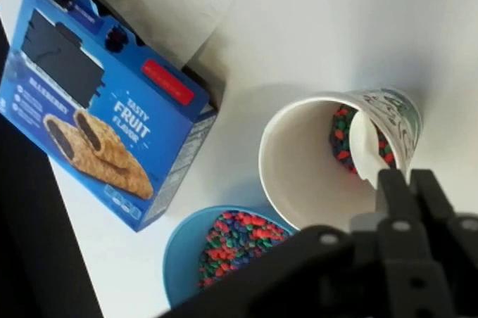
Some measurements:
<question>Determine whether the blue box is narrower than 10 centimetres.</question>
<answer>no</answer>
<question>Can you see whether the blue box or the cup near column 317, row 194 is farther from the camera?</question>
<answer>The blue box is further.</answer>
